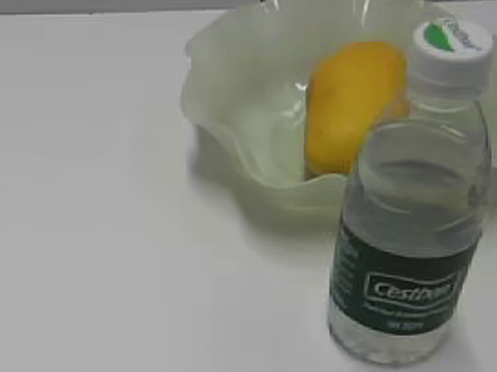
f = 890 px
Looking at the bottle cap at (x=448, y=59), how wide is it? The real-world width of the bottle cap at (x=448, y=59) is close to 2.9 centimetres.
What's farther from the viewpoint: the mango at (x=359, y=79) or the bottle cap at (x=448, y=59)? Between the mango at (x=359, y=79) and the bottle cap at (x=448, y=59), the more distant from the lens is the mango.
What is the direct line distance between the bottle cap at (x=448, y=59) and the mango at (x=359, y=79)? The bottle cap at (x=448, y=59) and the mango at (x=359, y=79) sit about 20.1 centimetres from each other.
